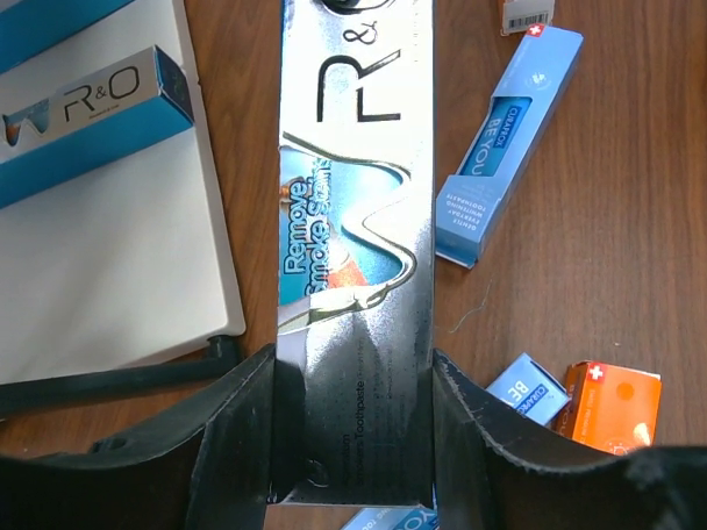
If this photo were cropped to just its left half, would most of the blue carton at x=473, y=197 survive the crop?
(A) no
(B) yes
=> A
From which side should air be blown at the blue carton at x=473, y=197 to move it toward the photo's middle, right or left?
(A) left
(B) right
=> B
